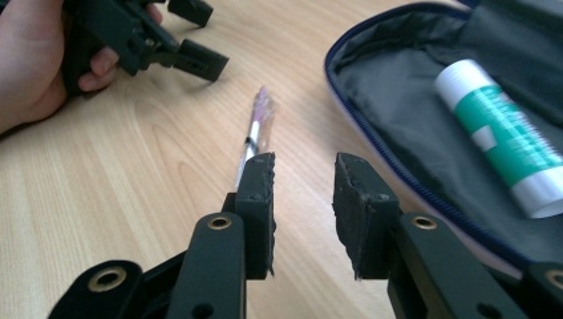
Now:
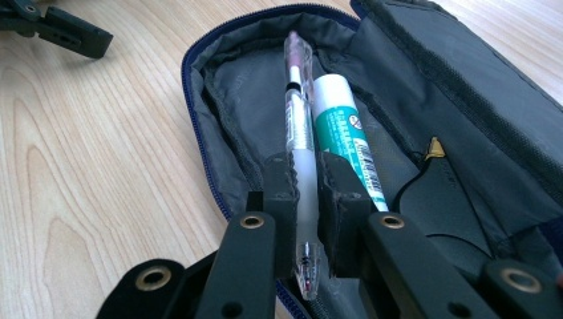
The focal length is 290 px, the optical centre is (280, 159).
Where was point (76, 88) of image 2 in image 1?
[202, 109]
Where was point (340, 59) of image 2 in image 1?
[446, 51]
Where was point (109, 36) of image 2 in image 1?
[225, 60]
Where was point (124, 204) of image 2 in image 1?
[284, 203]
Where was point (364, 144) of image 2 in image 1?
[525, 116]
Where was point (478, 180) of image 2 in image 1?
out of view
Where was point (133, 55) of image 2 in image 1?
[244, 75]
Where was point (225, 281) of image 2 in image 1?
on the gripper
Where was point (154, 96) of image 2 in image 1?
[277, 107]
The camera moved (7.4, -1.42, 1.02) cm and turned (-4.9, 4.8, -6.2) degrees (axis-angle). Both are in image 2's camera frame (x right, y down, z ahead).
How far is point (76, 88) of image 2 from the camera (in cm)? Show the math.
In image 1: (202, 109)
Lens distortion: small
Corrected for the turn = (202, 109) rotated by (4.9, -4.8, 6.2) degrees = (181, 71)
Disparity in x = 181 - 76 = 105 px
Pixels from centre = 181 - 280 = -99 px
Depth = (focal length * move right - pixels from centre * move ahead) / disparity = (290 * 7.4 - (-99) * 1.02) / 105 = (2146 - (-100.98)) / 105 = 2246.98 / 105 = 21.4 cm
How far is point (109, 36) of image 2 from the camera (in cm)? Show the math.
In image 1: (225, 60)
Lens distortion: small
Corrected for the turn = (225, 60) rotated by (4.9, -4.8, 6.2) degrees = (210, 22)
Disparity in x = 210 - 109 = 101 px
Pixels from centre = 210 - 280 = -70 px
Depth = (focal length * move right - pixels from centre * move ahead) / disparity = (290 * 7.4 - (-70) * 1.02) / 101 = (2146 - (-71.4)) / 101 = 2217.4 / 101 = 22.0 cm
